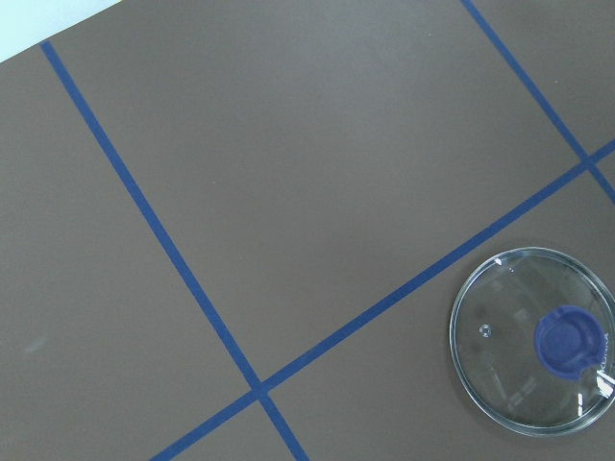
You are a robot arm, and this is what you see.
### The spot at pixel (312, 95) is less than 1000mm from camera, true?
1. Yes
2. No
1. Yes

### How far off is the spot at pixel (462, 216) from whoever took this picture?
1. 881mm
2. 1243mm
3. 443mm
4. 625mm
3. 443mm

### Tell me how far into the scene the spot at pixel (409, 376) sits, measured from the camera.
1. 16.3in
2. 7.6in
1. 16.3in

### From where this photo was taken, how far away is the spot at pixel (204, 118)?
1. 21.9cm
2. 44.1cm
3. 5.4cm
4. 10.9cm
2. 44.1cm

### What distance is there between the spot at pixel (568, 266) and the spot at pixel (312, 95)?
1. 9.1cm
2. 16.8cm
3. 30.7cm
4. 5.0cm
3. 30.7cm

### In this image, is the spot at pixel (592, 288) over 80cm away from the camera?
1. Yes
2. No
2. No

